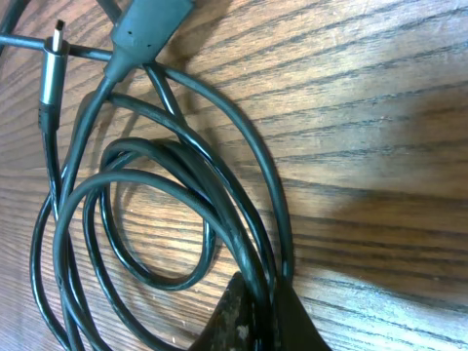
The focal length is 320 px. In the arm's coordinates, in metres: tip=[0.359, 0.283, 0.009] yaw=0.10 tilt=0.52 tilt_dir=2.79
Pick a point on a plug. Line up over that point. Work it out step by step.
Plug: at (150, 19)
Going straight down, the gripper lands at: (289, 269)
Offset right in the picture: about -0.041 m
Offset up in the picture: about 0.080 m
Picture right, in the arm's axes = (cos(yaw), sin(yaw)) = (cos(0.10), sin(0.10)) = (0.995, 0.100)
Picture up, in the arm's axes = (-sin(yaw), cos(yaw)) = (-0.100, 0.995)
Move = offset right * picture right + offset up * picture up = -0.041 * (0.995, 0.100) + 0.080 * (-0.100, 0.995) = (-0.049, 0.075) m
New position = tip + move = (0.359, 0.283) + (-0.049, 0.075) = (0.310, 0.358) m
Distance to move = sqrt((-0.049)^2 + 0.075^2) = 0.090 m
Lined up to begin with (within 0.02 m)? 0.090 >= 0.02, so no
